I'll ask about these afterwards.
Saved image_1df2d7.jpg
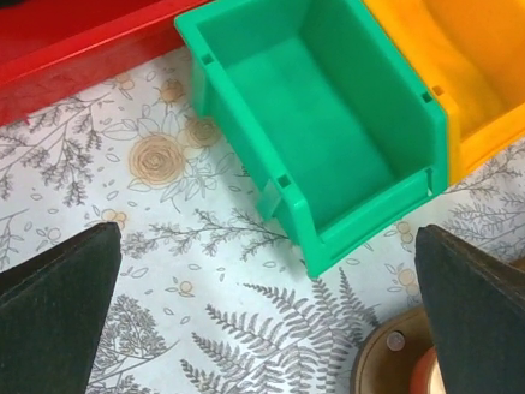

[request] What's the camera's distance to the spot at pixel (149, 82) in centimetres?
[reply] Roughly 38.8 centimeters
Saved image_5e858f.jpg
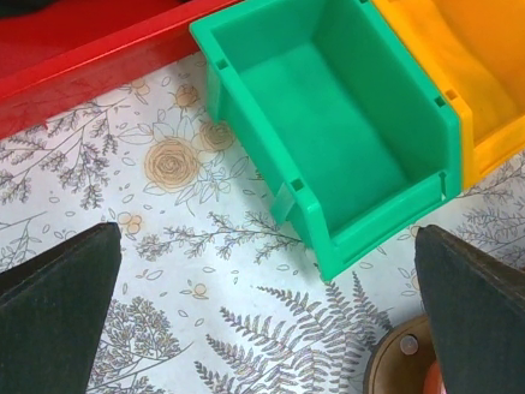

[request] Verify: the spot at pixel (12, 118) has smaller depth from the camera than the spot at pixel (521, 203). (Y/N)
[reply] Y
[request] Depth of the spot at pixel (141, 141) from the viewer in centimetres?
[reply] Roughly 37.9 centimeters
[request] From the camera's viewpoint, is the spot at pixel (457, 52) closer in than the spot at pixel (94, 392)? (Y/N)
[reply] N
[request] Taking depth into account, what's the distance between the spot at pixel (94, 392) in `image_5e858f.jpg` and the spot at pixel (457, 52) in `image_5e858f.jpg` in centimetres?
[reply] Roughly 37.9 centimeters
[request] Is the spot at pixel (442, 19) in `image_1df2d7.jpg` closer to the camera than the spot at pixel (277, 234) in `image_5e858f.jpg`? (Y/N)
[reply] N
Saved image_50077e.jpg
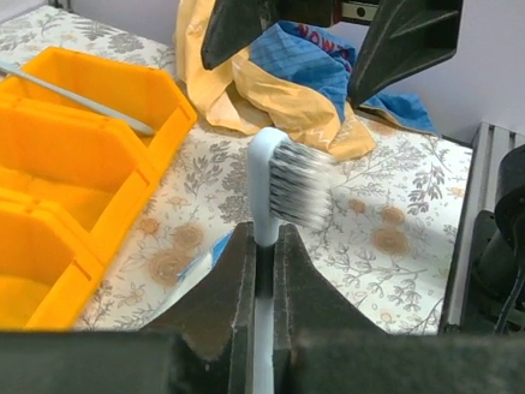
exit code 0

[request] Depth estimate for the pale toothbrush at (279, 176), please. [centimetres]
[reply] Roughly 10.6 centimeters
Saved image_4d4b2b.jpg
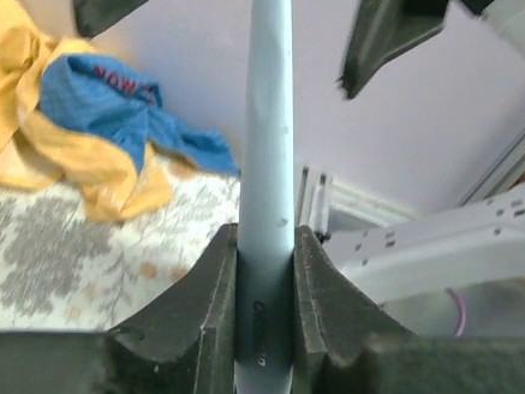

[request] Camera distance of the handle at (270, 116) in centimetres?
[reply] Roughly 11.6 centimeters
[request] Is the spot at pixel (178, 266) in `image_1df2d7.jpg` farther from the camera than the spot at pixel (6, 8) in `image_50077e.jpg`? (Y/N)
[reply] N
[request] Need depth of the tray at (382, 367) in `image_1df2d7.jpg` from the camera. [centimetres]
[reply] Roughly 32.3 centimeters
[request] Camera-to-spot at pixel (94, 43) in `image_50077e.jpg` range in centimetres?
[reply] Roughly 75.9 centimeters
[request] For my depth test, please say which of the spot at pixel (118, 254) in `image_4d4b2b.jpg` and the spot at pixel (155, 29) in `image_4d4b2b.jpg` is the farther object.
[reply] The spot at pixel (155, 29) in `image_4d4b2b.jpg`
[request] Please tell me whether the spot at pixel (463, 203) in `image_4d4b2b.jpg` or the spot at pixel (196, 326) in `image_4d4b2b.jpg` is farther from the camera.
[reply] The spot at pixel (463, 203) in `image_4d4b2b.jpg`
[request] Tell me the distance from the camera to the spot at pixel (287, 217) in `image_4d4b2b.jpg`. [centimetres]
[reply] Roughly 12.0 centimeters
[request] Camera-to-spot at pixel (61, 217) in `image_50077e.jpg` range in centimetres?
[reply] Roughly 39.6 centimeters
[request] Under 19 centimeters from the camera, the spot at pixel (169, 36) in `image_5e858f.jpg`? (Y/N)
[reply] N
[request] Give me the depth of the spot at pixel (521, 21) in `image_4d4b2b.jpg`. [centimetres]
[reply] Roughly 27.2 centimeters
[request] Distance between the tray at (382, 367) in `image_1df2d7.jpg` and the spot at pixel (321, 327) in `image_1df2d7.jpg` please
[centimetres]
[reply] Roughly 4.9 centimeters
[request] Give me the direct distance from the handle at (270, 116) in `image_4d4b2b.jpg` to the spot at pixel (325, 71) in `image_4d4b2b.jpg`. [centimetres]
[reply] Roughly 60.7 centimeters
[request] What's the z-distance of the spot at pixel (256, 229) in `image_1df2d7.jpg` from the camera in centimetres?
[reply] Roughly 36.6 centimeters
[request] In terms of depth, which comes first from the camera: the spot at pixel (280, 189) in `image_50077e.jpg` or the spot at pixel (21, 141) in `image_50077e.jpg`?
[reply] The spot at pixel (280, 189) in `image_50077e.jpg`
